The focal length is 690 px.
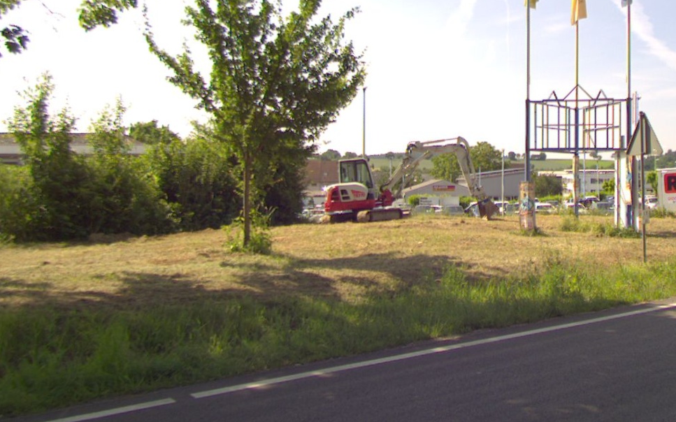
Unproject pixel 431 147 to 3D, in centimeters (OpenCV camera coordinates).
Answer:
(370, -241, 2688)

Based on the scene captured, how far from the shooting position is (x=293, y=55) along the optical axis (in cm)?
1295

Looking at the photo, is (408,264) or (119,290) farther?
(408,264)

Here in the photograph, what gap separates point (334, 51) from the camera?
512 inches

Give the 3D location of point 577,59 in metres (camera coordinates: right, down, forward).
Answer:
(8.64, -5.30, 23.99)

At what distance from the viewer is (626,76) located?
823 inches

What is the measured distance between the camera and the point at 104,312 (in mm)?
8392

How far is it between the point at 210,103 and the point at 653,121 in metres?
8.51

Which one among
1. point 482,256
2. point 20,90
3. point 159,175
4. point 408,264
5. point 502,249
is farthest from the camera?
point 159,175

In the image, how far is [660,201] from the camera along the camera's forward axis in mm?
28685

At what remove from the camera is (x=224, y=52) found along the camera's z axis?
14.4 metres

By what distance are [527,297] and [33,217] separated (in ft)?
55.9

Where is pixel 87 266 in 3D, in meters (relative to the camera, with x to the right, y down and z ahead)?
(-4.19, 0.89, 12.58)

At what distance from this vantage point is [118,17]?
14102 mm

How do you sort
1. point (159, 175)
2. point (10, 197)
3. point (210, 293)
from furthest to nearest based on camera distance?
point (159, 175), point (10, 197), point (210, 293)

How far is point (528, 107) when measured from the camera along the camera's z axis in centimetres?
2195

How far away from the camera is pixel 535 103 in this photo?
22.4 m

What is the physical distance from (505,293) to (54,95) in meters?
17.4

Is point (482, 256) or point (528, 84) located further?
point (528, 84)

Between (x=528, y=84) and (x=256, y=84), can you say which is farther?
(x=528, y=84)

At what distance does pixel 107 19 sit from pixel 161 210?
36.0ft

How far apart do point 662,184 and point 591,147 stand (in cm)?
1517

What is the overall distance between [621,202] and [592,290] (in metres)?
13.2
